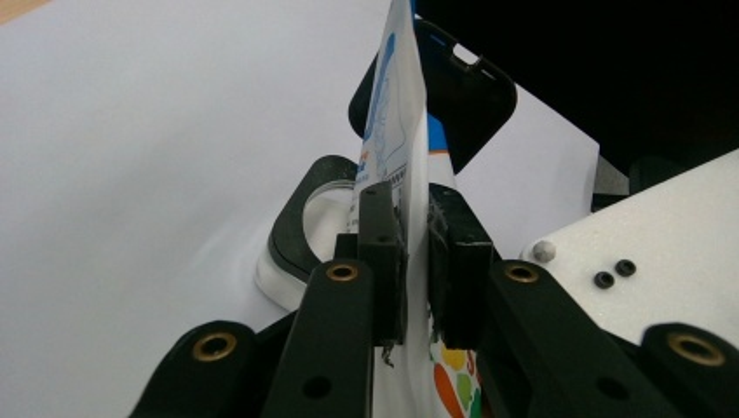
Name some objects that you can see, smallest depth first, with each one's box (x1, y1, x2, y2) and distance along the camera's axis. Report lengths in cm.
- black plastic part: [131, 320, 265, 418], 6.0 cm
- black plastic part: [261, 260, 373, 418], 6.0 cm
- black plastic part: [478, 261, 681, 418], 6.1 cm
- black plastic part: [638, 324, 739, 418], 6.2 cm
- black plastic part: [429, 185, 500, 350], 9.0 cm
- black plastic part: [615, 260, 636, 277], 9.2 cm
- black plastic part: [593, 272, 615, 289], 9.2 cm
- black plastic part: [357, 181, 406, 347], 9.6 cm
- black plastic part: [268, 155, 357, 282], 18.4 cm
- black plastic part: [349, 21, 516, 174], 19.0 cm

